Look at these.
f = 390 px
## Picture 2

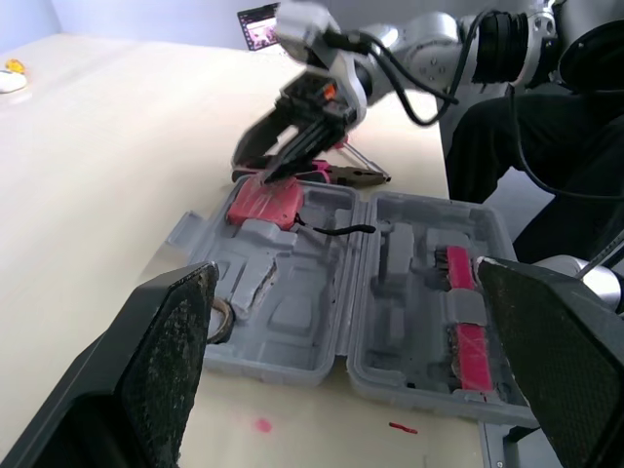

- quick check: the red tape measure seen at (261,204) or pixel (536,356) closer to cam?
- For the red tape measure seen at (261,204) versus pixel (536,356), closer to the camera is pixel (536,356).
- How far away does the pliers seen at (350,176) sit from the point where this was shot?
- Looking through the camera, the pliers seen at (350,176) are about 0.400 m away.
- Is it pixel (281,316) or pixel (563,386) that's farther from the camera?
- Of pixel (281,316) and pixel (563,386), the camera is farther from pixel (281,316).
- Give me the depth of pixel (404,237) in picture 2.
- Seen from the camera, pixel (404,237) in picture 2 lies at a depth of 0.315 m.
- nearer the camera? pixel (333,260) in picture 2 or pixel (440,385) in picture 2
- Between pixel (333,260) in picture 2 and pixel (440,385) in picture 2, the lens is nearest to pixel (440,385) in picture 2.
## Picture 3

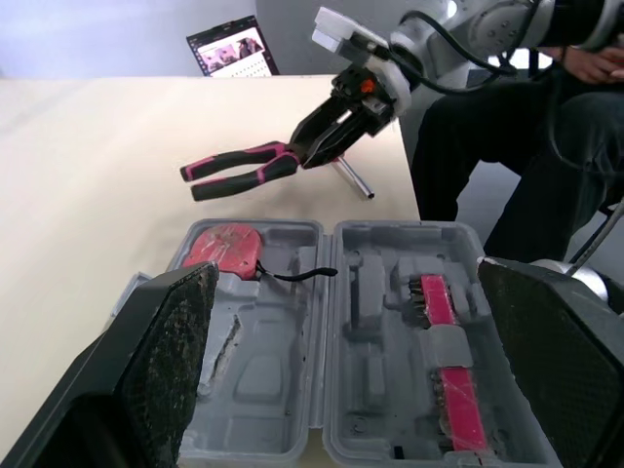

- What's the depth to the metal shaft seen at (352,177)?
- The distance from the camera to the metal shaft seen at (352,177) comes out to 0.413 m.
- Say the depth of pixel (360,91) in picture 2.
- Pixel (360,91) in picture 2 lies at roughly 0.296 m from the camera.
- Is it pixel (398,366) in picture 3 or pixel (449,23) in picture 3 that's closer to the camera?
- Of pixel (398,366) in picture 3 and pixel (449,23) in picture 3, the one in front from the camera's view is pixel (398,366) in picture 3.
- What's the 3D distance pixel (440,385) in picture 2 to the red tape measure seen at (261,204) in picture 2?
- In the real scene, pixel (440,385) in picture 2 and the red tape measure seen at (261,204) in picture 2 are separated by 0.202 m, point to point.
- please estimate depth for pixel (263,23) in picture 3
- The z-distance from the camera to pixel (263,23) in picture 3 is 1.013 m.
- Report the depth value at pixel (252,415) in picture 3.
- The photo places pixel (252,415) in picture 3 at a depth of 0.218 m.
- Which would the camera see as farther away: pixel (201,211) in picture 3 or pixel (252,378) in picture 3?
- Ranking pixel (201,211) in picture 3 and pixel (252,378) in picture 3 by depth, the farther comes out as pixel (201,211) in picture 3.
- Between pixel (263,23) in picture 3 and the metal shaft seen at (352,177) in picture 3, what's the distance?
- Measured in 3D, the distance from pixel (263,23) in picture 3 to the metal shaft seen at (352,177) in picture 3 is 0.797 m.
